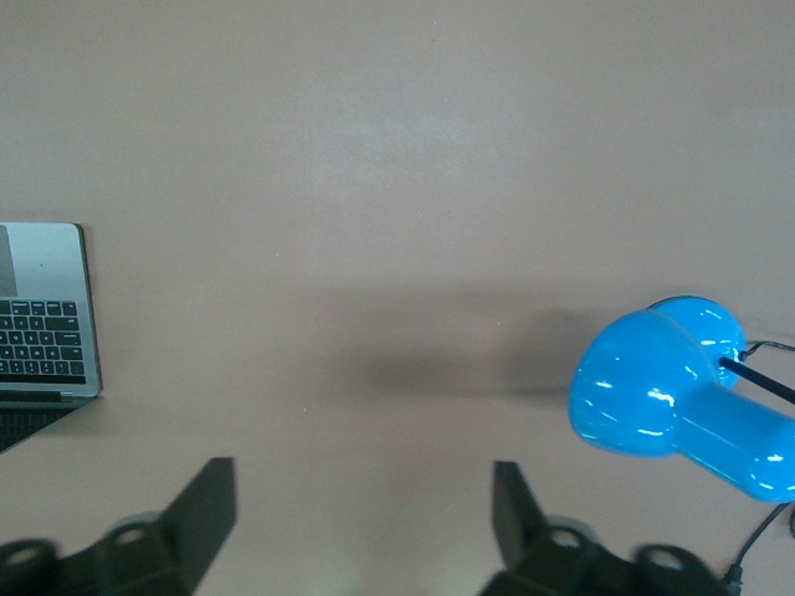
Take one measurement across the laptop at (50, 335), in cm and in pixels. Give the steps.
Actual size ≈ 22.7 cm
Opposite edges: (50, 222), (50, 422)
Size in the image = 422 - 222 = 200 px
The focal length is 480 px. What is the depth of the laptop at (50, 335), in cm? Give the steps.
Distance from the camera = focal length × actual size / size in the image = 480 × 22.7 / 200 = 54.5 cm
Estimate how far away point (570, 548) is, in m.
0.10
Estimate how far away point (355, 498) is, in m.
0.61
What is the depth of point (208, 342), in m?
0.57
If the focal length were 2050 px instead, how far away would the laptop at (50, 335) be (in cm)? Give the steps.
Distance from the camera = focal length × actual size / size in the image = 2050 × 22.7 / 200 = 232.7 cm
